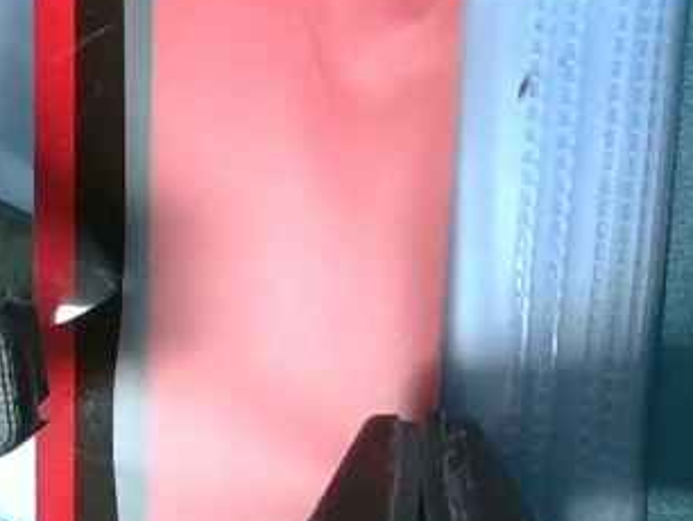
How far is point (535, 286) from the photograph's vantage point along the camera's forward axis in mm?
84

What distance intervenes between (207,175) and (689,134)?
52mm

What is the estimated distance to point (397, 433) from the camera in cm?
9.0

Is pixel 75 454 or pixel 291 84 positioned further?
pixel 75 454

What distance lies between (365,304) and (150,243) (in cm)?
2.9

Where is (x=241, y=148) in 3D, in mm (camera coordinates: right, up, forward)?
(-11, 12, 98)

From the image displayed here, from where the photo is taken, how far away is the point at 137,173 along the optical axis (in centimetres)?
10.5

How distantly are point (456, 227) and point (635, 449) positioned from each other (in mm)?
26

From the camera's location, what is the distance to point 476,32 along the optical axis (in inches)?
3.24

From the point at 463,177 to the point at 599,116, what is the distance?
0.015m

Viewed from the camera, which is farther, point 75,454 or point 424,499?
point 75,454

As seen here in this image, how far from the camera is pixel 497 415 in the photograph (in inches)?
3.48

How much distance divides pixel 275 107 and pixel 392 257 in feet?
0.067

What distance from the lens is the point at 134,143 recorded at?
0.104 m

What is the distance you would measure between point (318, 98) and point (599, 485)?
0.047m

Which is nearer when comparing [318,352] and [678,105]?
[678,105]

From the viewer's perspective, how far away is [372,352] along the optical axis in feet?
0.310

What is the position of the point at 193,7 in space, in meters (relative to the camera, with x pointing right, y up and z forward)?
(-0.017, 0.028, 0.096)

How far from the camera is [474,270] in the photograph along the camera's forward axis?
8.7 cm

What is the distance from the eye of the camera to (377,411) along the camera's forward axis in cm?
9.6

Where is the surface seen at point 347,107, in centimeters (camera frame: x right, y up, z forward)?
(0.0, 1.6, 9.0)
